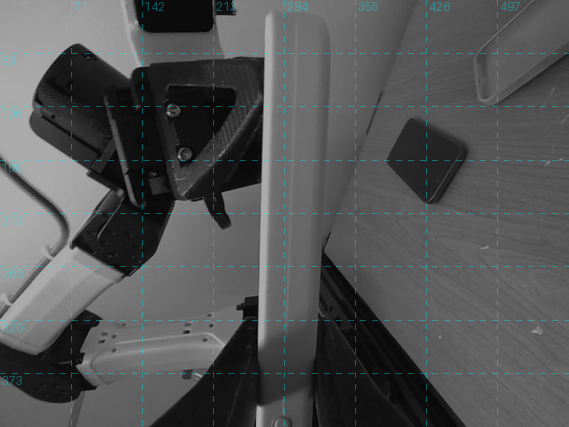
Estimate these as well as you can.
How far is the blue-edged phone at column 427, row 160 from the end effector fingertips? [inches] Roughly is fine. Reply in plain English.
The gap is 14 inches.

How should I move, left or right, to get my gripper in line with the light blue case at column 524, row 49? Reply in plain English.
Looks like right.

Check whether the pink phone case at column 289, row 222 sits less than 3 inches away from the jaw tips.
yes

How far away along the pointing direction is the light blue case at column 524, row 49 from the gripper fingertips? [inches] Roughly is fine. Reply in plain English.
The light blue case at column 524, row 49 is 11 inches ahead.

